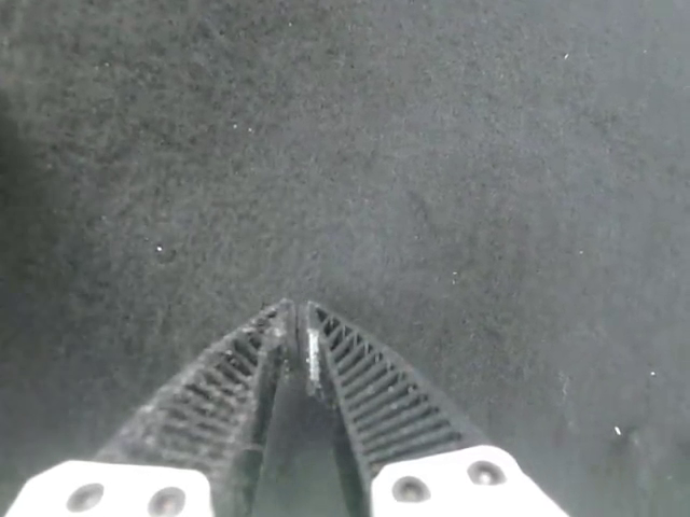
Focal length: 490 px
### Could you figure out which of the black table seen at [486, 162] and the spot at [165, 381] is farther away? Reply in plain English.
Of the pair the black table seen at [486, 162] and the spot at [165, 381], the one farther out is the black table seen at [486, 162].

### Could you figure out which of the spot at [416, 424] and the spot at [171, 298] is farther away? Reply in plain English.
Of the pair the spot at [416, 424] and the spot at [171, 298], the one farther out is the spot at [171, 298].

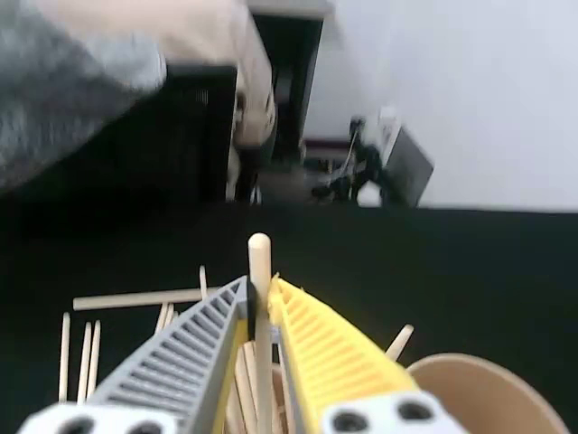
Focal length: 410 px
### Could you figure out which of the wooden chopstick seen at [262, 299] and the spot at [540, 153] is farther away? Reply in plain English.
Of the pair the wooden chopstick seen at [262, 299] and the spot at [540, 153], the one farther out is the spot at [540, 153].

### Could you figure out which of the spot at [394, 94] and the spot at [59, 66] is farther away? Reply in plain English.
Of the pair the spot at [394, 94] and the spot at [59, 66], the one farther out is the spot at [394, 94].

